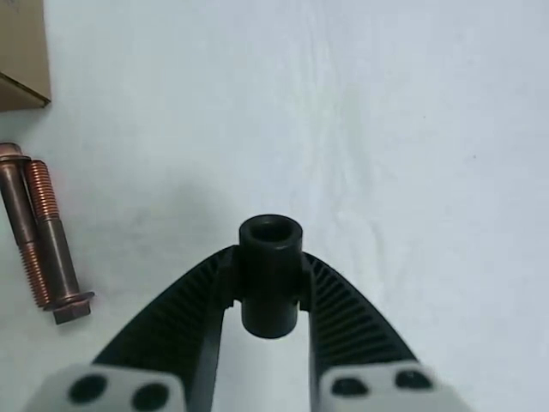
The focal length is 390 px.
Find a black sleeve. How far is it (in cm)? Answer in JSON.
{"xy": [270, 249], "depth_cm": 12.0}
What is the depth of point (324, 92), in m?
0.182
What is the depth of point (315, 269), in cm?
12.7
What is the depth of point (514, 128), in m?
0.180
